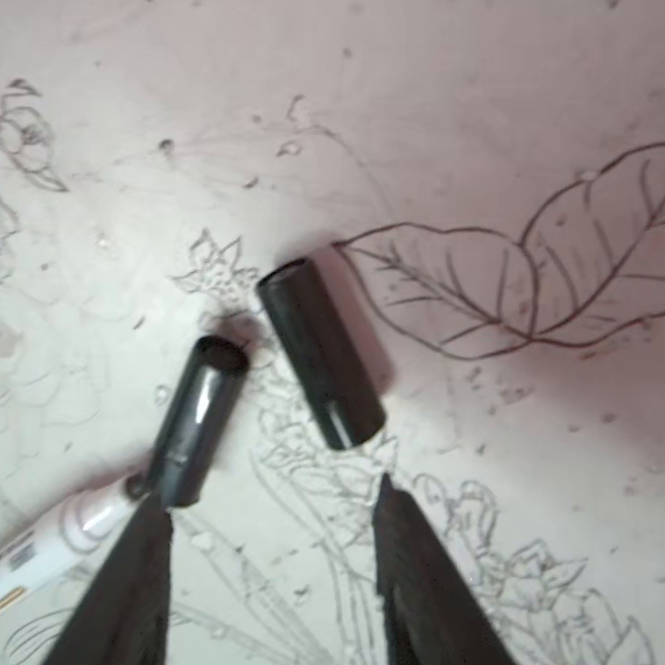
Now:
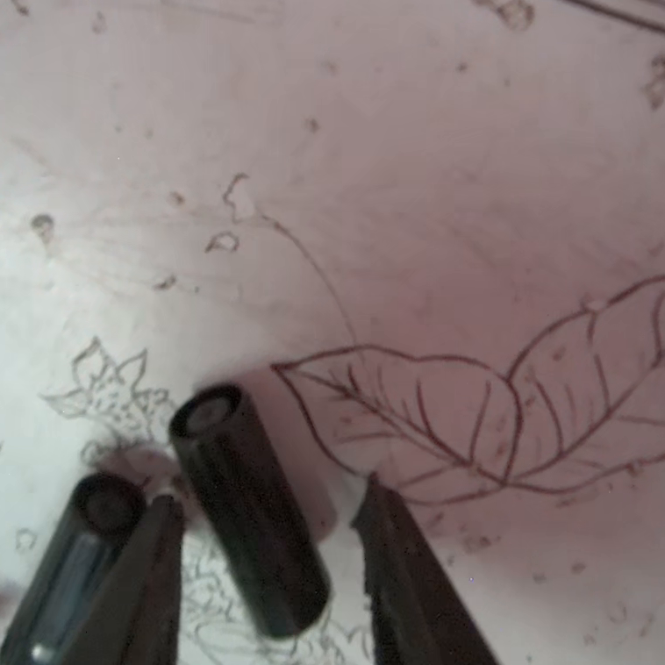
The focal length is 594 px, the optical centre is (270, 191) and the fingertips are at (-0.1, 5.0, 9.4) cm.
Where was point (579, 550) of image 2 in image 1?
[607, 401]
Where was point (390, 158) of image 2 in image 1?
[406, 71]
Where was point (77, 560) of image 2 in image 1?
[199, 389]
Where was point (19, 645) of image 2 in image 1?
[158, 458]
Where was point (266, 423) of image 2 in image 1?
[331, 291]
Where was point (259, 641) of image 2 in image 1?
[340, 484]
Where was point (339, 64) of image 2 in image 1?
[362, 6]
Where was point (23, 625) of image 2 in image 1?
[160, 446]
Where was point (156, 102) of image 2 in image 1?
[237, 49]
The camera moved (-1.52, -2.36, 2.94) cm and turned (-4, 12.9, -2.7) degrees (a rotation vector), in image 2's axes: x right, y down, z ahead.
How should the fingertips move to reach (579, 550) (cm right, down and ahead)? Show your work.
Match in image 1: (607, 401)
Lens distortion: small
Corrected for the turn = (607, 401) rotated by (4, -12.9, 2.7) degrees = (435, 350)
Disparity in y = 350 - 550 = -200 px
Pixels from centre = 350 - 191 = 159 px
Depth = (focal length · move down - pixels from centre · move ahead) / disparity = (594 · (-2.36) - 159 · 2.94) / (-200) = (-1401.84 - 467.46) / (-200) = -1869.3 / (-200) = 9.3 cm
Right of the camera ≈ 4.9 cm
Down from the camera ≈ 5.3 cm
From the fingertips = (right, down, depth) - fingertips = (4.9, 5.3, 9.3) - (-0.1, 5.0, 9.4) = (5.0, 0.3, -0.1) cm
Is that point where the fingertips would close? maybe
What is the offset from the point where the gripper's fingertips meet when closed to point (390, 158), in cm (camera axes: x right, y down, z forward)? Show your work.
Match in image 1: (406, 71)
Lens distortion: small, but non-square pixels can throw off triangulation
Depth by eye ≈ 8.2 cm
Right of the camera = (x - centre x) · depth / focal length = (390 - 270) · 8.2 / 594 = 1.7 cm
Down from the camera = (y - centre y) · depth / focal length = (158 - 191) · 8.2 / 594 = -0.5 cm
From the fingertips = (right, down, depth) - fingertips = (1.7, -0.5, 8.2) - (-0.1, 5.0, 9.4) = (1.8, -5.5, -1.2) cm
Is that point where the fingertips would close? no
